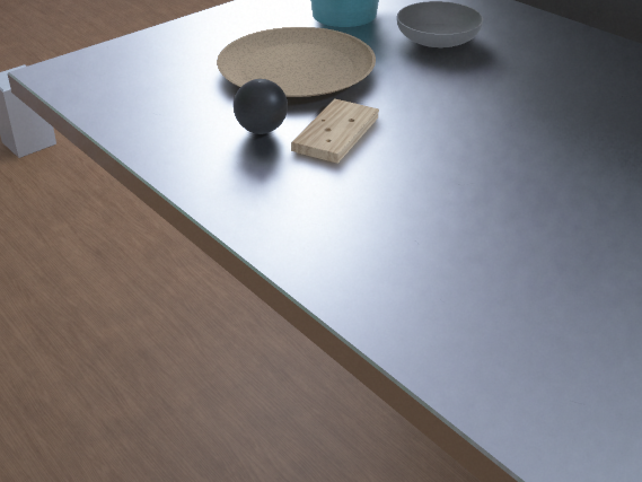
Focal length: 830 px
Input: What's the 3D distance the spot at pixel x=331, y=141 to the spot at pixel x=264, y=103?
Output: ~3.0 inches
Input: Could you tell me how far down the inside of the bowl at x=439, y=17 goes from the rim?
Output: ~0.9 inches
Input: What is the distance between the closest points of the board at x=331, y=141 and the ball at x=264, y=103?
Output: ~0.9 inches
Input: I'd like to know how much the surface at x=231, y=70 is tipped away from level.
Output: ~23 deg
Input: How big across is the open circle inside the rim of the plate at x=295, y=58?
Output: ~7.1 inches
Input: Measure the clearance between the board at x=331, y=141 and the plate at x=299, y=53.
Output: ~0.4 inches
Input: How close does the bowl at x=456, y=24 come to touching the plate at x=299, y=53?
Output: ~2.0 inches
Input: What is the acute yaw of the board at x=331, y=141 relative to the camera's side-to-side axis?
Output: ~64 deg
